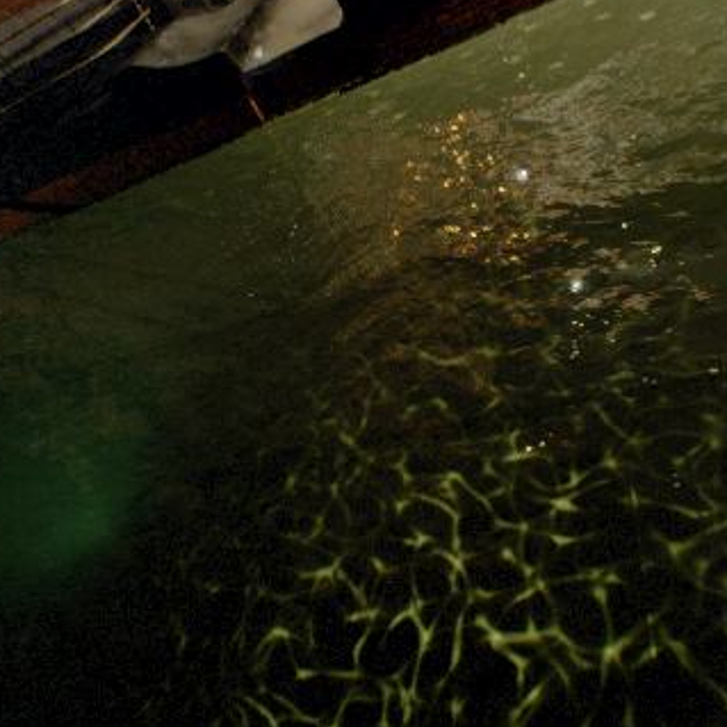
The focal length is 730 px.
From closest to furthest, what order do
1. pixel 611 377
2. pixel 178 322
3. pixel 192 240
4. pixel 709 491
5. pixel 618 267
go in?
pixel 709 491
pixel 611 377
pixel 618 267
pixel 192 240
pixel 178 322

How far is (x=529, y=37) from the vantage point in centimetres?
830

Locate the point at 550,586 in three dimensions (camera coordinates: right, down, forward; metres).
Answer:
(1.91, 2.26, 7.85)

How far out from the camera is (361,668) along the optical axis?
27.1 ft

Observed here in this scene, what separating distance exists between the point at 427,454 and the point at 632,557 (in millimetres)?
2939

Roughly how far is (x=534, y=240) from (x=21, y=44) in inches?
360

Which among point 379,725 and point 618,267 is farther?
point 618,267

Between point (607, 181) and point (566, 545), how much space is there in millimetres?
4652

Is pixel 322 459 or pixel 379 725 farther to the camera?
pixel 322 459

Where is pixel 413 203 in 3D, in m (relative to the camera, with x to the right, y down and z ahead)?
(0.72, -2.34, 10.43)

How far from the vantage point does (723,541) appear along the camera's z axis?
7.31m

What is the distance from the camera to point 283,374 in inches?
464

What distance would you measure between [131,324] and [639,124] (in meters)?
8.93

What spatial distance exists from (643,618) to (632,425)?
2.27 metres

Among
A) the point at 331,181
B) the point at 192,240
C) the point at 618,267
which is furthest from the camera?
the point at 192,240

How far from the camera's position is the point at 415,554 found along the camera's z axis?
895cm

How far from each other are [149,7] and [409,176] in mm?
4704

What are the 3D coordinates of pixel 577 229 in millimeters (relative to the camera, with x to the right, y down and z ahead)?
(2901, -1864, 9929)

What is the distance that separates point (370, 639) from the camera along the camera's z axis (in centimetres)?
846

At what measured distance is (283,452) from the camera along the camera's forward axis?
10.9m

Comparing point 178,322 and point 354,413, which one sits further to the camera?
point 178,322

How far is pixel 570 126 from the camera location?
9.01 metres

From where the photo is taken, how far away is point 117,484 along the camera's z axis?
488 inches
